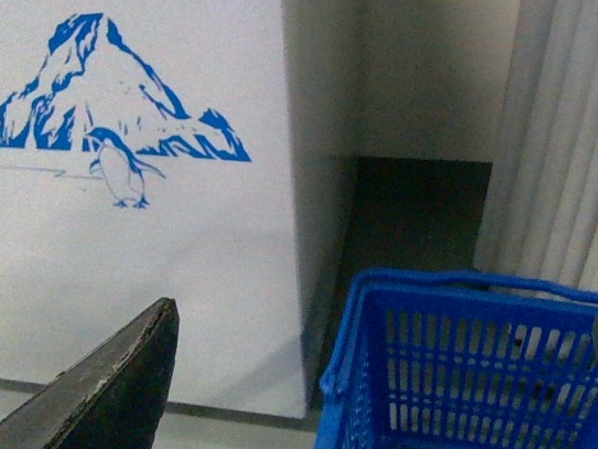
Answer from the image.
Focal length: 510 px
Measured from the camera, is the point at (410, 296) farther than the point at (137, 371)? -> Yep
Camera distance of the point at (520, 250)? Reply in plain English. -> Roughly 0.759 m.
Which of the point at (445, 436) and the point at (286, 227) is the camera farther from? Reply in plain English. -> The point at (445, 436) is further away.
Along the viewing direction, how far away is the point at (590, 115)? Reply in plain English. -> Roughly 0.545 m from the viewpoint.
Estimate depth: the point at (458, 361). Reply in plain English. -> Around 0.585 m.
